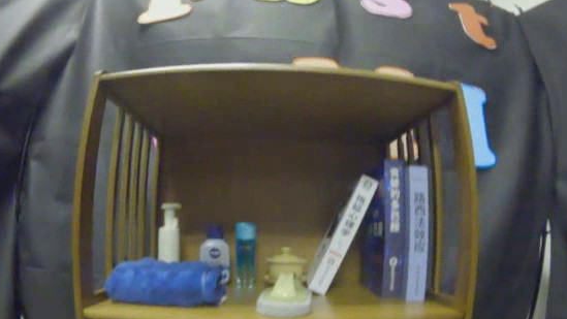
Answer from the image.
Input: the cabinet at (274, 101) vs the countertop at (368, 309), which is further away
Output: The cabinet
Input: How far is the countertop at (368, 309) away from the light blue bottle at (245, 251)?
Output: 0.289 m
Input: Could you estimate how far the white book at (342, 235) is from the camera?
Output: 0.574 m
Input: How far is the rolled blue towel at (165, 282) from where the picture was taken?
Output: 0.415 m
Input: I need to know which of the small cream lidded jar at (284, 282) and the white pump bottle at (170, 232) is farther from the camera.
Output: The white pump bottle
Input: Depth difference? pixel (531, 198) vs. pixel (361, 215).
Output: 0.309 m
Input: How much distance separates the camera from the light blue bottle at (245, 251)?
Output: 0.635 m
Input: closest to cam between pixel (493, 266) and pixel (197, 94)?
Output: Pixel (197, 94)
